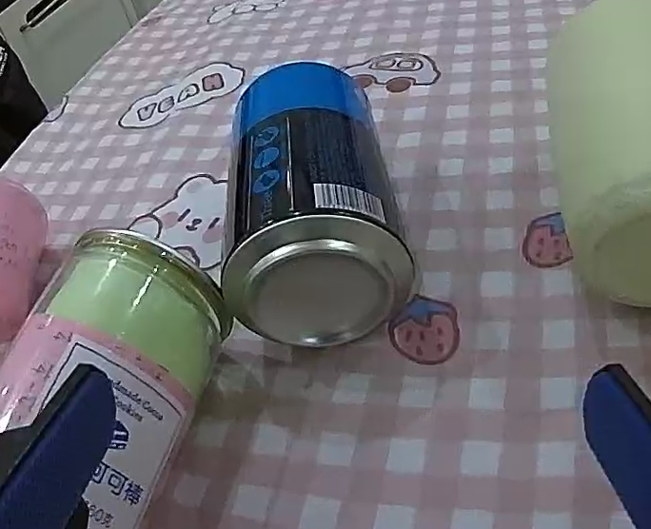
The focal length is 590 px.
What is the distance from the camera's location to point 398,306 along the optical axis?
20.7 cm

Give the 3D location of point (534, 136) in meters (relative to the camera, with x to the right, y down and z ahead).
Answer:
(0.104, -0.063, 0.276)

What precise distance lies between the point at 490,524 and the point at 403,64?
11.18 inches

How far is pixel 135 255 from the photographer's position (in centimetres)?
18.9

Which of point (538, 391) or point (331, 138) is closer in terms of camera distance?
point (538, 391)

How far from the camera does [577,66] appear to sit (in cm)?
19.6

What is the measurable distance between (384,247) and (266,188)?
44mm

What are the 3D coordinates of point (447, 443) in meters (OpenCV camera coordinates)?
(0.039, 0.059, 0.185)

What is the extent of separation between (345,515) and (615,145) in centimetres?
14.4

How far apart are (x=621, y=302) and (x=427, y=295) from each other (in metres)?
0.07

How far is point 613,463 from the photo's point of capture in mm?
100

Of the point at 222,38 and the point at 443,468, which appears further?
the point at 222,38

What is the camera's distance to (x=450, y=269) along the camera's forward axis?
235 mm

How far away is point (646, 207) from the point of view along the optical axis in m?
0.15

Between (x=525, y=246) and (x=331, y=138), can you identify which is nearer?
(x=331, y=138)

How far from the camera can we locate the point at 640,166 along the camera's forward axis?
0.506 ft

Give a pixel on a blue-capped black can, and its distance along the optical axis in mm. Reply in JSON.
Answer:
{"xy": [316, 196], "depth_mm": 187}

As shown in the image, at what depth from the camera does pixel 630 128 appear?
0.534ft
